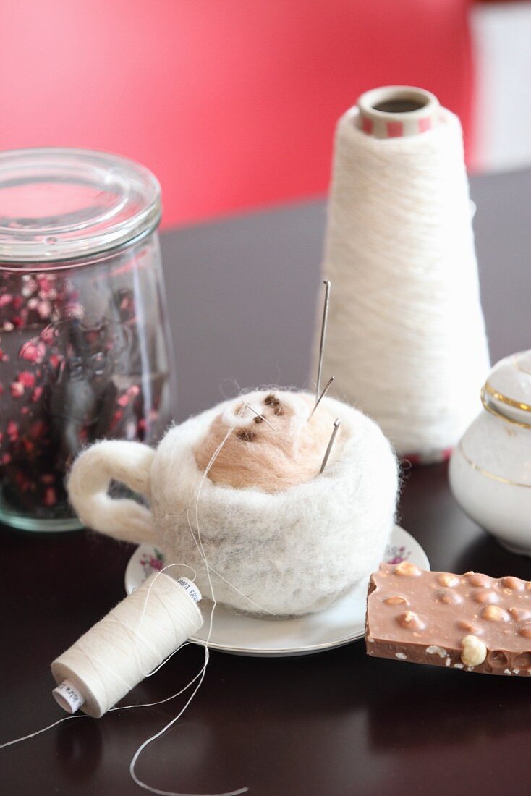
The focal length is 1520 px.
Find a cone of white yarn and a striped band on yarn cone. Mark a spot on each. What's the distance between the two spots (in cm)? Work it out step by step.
Cone of white yarn: pixel (406, 281), depth ≈ 79.5 cm
Striped band on yarn cone: pixel (398, 111), depth ≈ 80.5 cm
Gap in the image plane ≈ 9.1 cm
Depth gap = 80.5 − 79.5 = 1.0 cm
Total distance = √(gap in the image plane² + depth gap²) = √(9.1² + 1.0²) = 9.2 cm
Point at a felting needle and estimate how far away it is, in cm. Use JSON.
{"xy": [323, 336], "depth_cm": 73.9}
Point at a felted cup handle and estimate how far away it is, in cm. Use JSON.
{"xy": [98, 485], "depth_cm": 72.6}
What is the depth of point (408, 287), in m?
0.80
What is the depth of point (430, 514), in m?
0.79
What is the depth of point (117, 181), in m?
0.79
